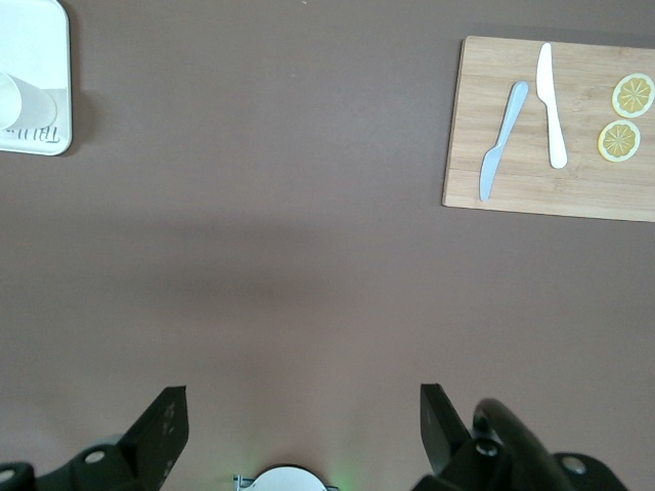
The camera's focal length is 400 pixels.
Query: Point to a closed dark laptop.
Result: This image doesn't seem to have a closed dark laptop in it.
Query: Find the cup. Give the pixel, then the depth in mm.
Result: (23, 102), 510 mm
